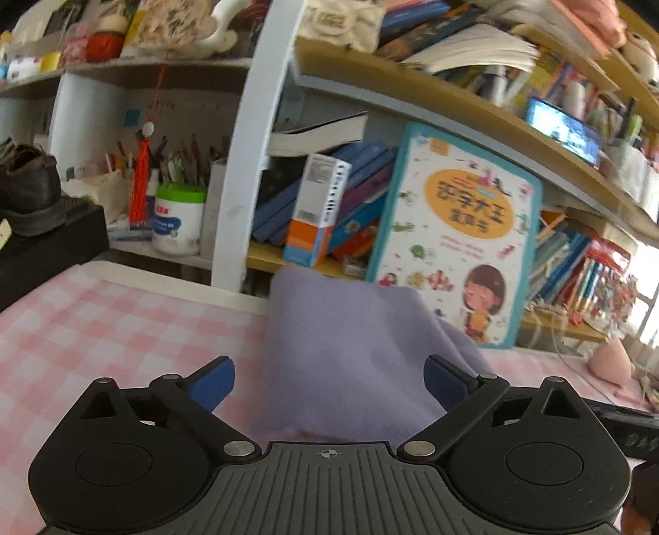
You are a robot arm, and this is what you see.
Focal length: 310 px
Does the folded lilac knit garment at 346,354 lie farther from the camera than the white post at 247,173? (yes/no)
No

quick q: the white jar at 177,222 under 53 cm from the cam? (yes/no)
Yes

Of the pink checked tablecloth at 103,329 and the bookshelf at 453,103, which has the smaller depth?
pink checked tablecloth

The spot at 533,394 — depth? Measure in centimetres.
7.7

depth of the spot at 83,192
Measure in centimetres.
36.5

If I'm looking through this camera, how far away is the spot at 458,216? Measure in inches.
15.1

